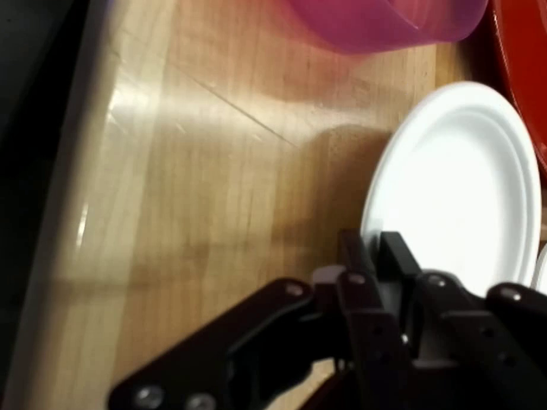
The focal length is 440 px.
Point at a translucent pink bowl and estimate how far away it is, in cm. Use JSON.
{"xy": [363, 25], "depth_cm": 17.3}
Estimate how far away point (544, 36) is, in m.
0.360
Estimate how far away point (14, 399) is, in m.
0.119
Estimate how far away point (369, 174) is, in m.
0.210
